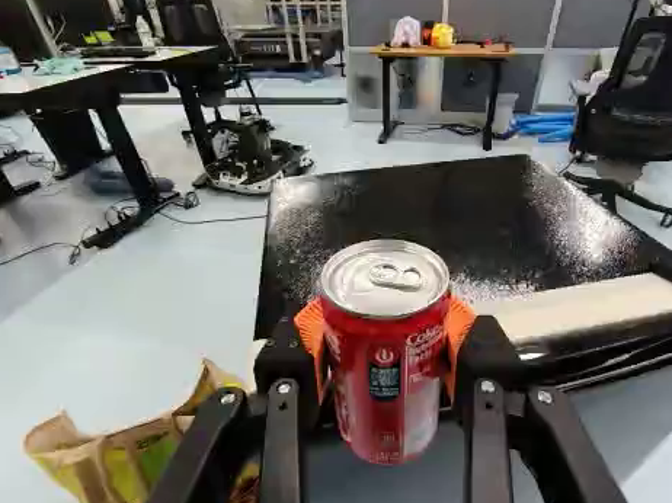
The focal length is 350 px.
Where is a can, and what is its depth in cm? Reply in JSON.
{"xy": [384, 288], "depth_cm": 14.8}
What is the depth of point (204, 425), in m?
0.112
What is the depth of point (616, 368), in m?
0.302
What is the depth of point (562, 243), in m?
0.421
